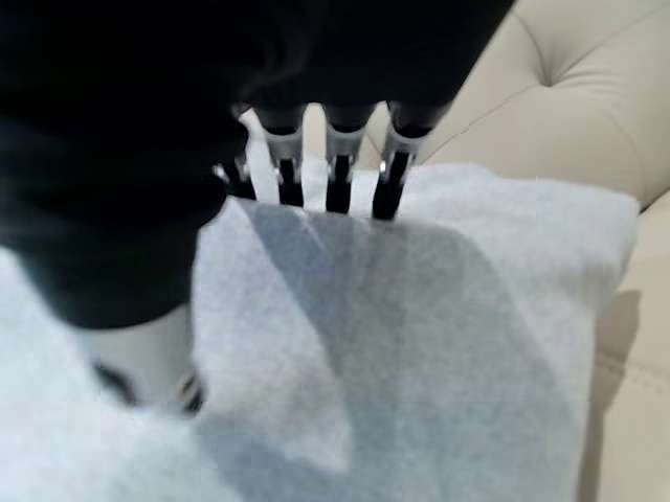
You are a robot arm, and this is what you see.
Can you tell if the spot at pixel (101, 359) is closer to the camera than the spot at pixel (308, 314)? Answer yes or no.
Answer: yes
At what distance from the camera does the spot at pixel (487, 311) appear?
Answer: 13.0 centimetres
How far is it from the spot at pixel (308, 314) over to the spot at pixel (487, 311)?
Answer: 7.0 centimetres
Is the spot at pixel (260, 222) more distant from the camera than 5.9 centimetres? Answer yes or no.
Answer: yes
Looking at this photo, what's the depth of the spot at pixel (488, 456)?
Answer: 11.0 centimetres
